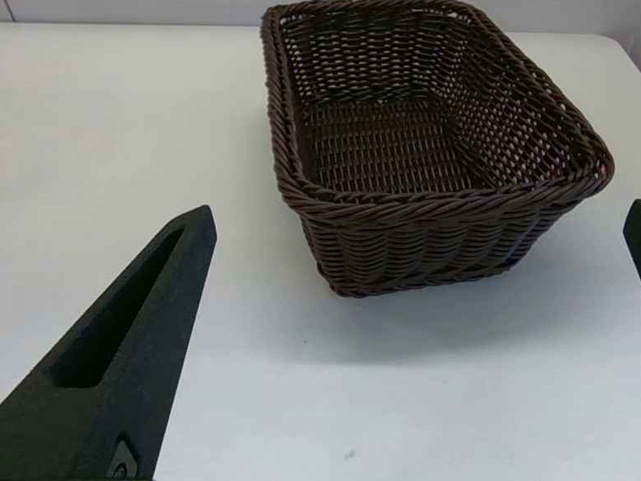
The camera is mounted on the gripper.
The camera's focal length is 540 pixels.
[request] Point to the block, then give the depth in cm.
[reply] I can't find the block in this picture.
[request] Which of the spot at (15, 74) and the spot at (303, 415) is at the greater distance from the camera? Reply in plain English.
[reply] The more distant is the spot at (15, 74).
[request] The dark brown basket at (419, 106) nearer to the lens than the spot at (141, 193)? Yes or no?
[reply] no
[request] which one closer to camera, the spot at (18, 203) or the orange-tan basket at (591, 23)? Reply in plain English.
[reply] No orange-tan basket in view, so I can't say.
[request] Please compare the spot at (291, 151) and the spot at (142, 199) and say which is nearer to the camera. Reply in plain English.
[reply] Pretty sure it's the spot at (291, 151).
